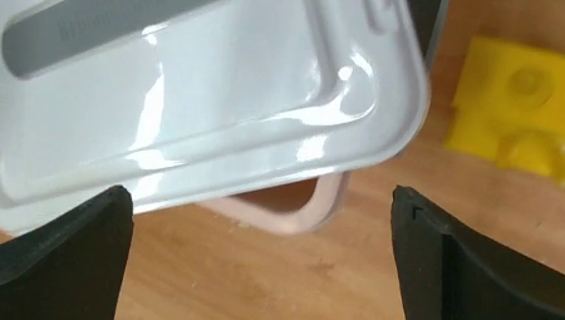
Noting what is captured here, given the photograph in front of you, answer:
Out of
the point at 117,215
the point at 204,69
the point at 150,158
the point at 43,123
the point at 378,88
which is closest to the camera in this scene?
the point at 117,215

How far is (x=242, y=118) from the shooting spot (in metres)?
0.258

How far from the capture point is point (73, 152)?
0.996 ft

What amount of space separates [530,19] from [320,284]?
0.823 feet

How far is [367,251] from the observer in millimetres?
421

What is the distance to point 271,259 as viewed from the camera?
45.5 cm

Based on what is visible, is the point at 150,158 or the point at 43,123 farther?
the point at 43,123

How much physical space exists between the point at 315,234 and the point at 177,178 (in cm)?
18.2

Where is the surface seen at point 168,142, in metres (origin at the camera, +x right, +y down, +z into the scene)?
(-0.058, -0.009, 0.278)

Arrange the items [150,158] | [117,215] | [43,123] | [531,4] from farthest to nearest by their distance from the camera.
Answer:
1. [531,4]
2. [43,123]
3. [150,158]
4. [117,215]

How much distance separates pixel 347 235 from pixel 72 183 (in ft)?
0.699

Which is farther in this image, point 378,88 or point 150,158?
point 150,158

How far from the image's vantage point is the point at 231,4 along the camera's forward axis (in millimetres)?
252

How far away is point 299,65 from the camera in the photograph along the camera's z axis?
9.56 inches

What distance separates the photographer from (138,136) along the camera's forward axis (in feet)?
0.934

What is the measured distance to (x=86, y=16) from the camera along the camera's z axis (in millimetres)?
286

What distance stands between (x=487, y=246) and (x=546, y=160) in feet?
0.898

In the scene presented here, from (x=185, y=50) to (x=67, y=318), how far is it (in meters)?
0.182

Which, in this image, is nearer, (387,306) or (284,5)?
(284,5)

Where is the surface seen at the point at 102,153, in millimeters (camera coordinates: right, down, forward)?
(-99, -4, 296)

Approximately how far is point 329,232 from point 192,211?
12.6 centimetres

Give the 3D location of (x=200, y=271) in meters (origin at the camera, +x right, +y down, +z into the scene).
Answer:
(-0.073, 0.098, 0.485)

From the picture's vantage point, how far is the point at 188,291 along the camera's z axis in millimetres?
494
